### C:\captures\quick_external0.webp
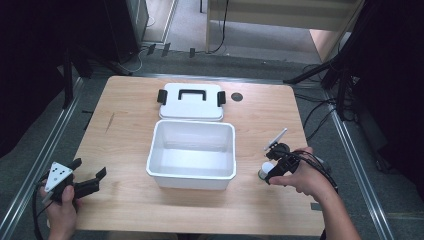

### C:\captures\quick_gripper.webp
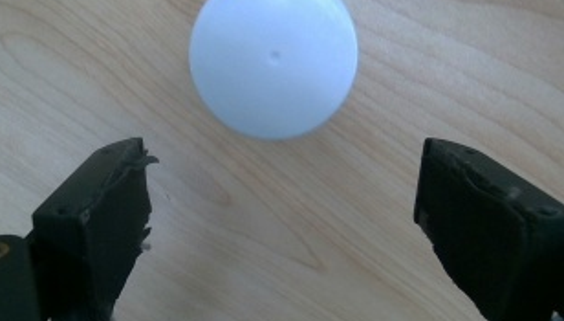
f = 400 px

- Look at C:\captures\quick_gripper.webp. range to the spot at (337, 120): 15 centimeters
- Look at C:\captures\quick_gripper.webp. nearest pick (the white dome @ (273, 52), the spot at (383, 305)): The white dome @ (273, 52)
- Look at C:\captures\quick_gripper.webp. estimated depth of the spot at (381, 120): 16 centimeters
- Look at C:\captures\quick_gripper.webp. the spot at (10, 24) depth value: 13 centimeters
